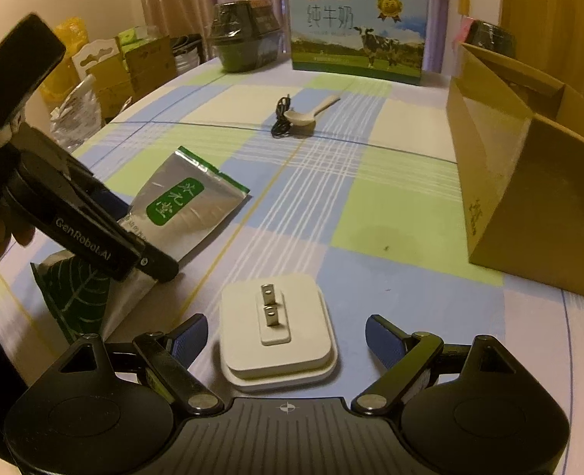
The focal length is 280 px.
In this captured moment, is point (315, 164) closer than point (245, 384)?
No

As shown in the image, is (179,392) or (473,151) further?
(473,151)

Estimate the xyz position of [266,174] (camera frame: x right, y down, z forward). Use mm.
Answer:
(-25, -64, 288)

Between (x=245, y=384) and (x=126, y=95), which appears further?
(x=126, y=95)

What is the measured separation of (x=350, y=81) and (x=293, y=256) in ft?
1.391

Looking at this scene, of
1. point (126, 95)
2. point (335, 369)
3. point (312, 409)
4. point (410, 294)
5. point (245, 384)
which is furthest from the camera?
point (126, 95)

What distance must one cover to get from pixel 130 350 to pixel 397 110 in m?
0.444

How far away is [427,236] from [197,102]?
436mm

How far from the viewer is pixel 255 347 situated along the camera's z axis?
0.120 m

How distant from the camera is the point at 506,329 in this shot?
15.6 cm

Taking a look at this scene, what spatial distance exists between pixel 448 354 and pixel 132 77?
4.358 feet

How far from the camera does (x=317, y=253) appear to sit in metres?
0.212

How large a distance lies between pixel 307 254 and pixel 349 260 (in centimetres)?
3.1

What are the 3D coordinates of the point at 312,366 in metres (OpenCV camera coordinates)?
(0.009, 0.057, 0.120)

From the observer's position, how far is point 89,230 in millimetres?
108

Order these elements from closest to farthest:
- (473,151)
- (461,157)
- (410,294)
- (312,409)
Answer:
1. (312,409)
2. (410,294)
3. (473,151)
4. (461,157)

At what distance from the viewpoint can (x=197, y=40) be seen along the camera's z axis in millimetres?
1288

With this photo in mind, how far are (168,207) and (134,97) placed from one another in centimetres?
113.7

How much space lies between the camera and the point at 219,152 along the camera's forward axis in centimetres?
32.6

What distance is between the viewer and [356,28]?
0.434 metres

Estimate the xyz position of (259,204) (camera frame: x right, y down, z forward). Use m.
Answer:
(-0.029, -0.030, 0.255)

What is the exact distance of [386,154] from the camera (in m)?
0.306

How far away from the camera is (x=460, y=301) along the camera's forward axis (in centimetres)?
17.6
